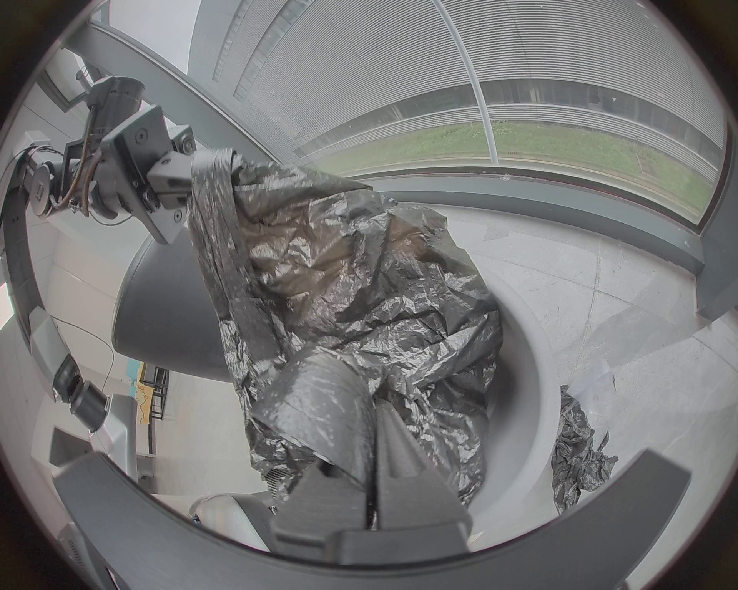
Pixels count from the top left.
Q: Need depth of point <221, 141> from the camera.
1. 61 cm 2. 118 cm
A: 1. 61 cm
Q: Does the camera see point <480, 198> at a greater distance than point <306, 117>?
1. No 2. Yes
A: 1. No
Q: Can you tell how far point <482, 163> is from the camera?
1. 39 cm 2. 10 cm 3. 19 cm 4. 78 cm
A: 1. 39 cm
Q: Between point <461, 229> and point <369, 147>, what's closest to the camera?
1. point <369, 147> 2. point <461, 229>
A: 2. point <461, 229>
